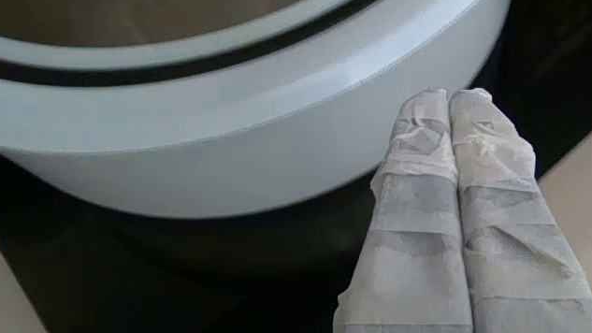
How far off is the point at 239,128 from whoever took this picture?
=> Depth: 20 cm.
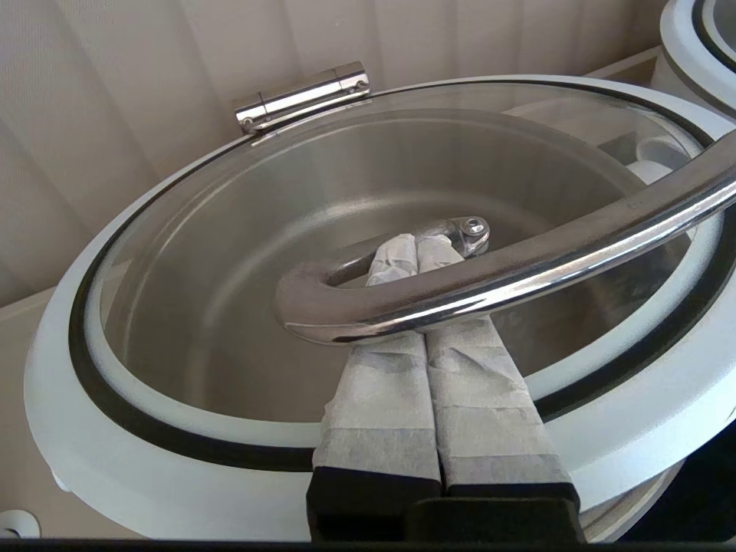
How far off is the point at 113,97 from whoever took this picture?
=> Depth: 40 cm.
